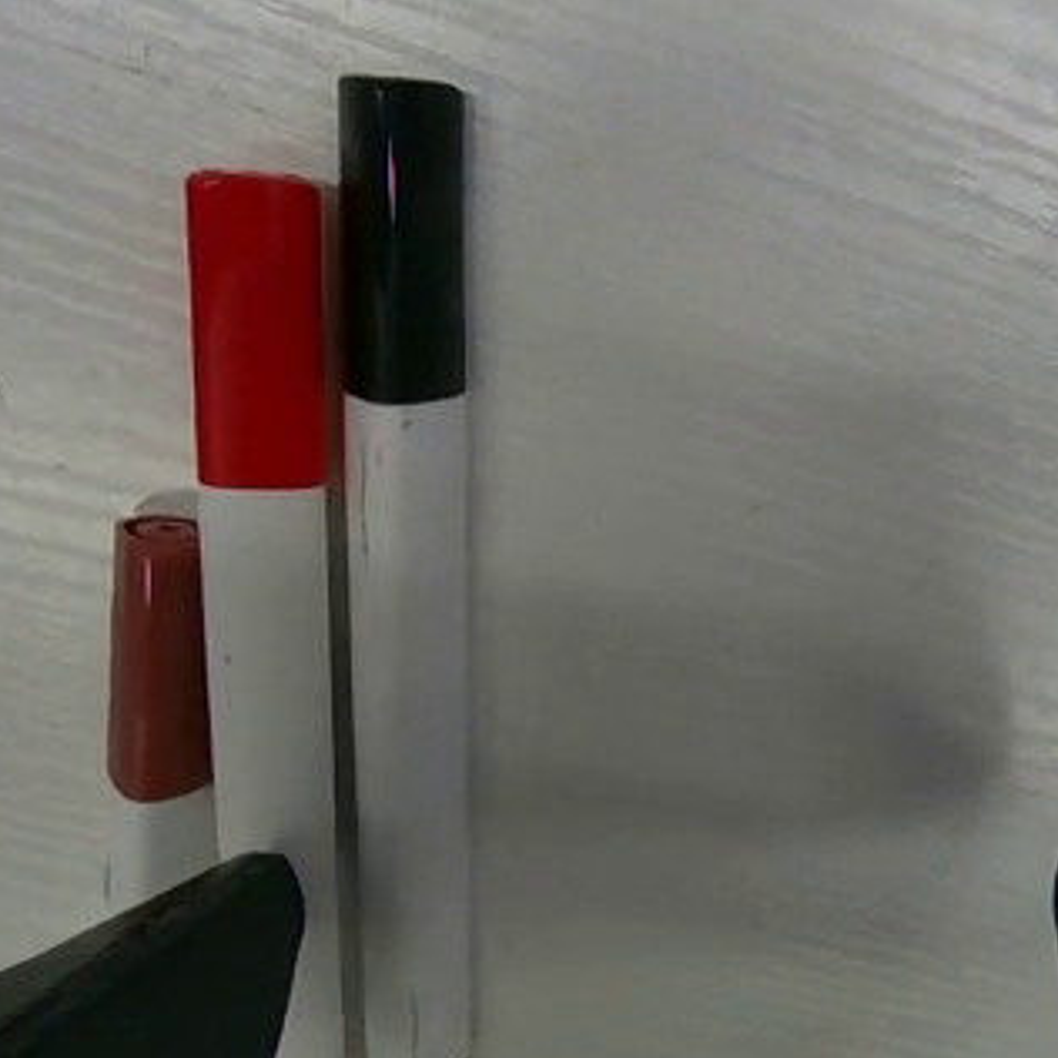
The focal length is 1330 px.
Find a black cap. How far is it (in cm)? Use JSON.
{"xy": [403, 125], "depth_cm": 12.7}
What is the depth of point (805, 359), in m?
0.146
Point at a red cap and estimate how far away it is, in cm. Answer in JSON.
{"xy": [256, 225], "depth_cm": 13.0}
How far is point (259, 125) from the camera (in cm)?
13.3
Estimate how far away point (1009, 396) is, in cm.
15.0
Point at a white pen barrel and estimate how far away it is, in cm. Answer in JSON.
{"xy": [403, 443], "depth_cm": 14.1}
